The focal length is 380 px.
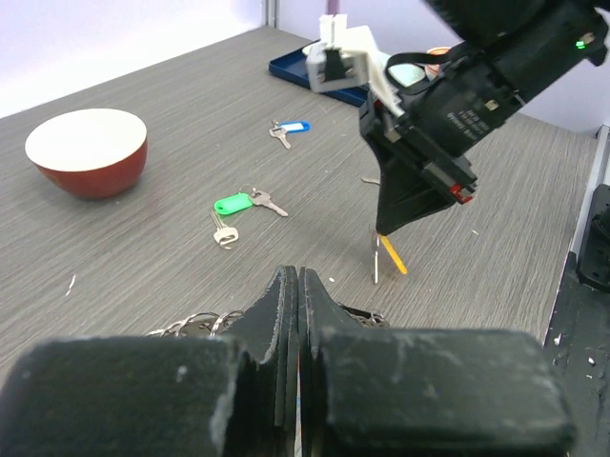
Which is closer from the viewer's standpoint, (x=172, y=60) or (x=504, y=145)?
(x=504, y=145)

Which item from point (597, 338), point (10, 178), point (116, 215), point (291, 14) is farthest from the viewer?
point (291, 14)

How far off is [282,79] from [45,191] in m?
0.42

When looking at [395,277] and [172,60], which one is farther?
[172,60]

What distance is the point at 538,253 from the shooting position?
16.22 inches

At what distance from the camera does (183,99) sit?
589 millimetres

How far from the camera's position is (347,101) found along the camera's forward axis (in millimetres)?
620

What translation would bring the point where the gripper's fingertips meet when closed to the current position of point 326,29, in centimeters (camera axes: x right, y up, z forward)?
(1.6, 14.4, 8.2)

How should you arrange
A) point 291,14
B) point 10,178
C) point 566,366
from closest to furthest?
point 566,366, point 10,178, point 291,14

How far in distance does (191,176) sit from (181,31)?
425 millimetres

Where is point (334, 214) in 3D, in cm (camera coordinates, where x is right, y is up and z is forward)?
(3.2, 1.8, 43.0)

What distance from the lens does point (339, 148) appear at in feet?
1.72

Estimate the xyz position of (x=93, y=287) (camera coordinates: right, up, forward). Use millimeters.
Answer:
(-193, -51, 338)

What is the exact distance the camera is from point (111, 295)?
333 millimetres

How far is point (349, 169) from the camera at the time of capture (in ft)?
1.61

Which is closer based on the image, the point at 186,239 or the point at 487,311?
the point at 487,311

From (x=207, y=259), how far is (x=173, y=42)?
1.782 feet

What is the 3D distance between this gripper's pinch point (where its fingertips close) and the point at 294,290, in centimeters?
3.5

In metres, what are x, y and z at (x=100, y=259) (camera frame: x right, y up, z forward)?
(-0.199, -0.028, 0.360)

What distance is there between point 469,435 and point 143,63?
790 mm

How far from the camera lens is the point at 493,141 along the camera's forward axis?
57.4 cm

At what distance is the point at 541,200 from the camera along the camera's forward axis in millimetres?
480

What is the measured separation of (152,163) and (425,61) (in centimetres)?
35.2

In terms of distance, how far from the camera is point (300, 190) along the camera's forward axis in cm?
45.4

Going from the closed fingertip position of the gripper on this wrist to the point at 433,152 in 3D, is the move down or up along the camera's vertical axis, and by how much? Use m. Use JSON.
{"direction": "up", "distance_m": 0.073}

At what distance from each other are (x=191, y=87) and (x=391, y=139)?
1.544 feet

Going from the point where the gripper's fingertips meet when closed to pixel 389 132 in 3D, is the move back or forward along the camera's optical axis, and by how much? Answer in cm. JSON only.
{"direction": "forward", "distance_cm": 10.6}
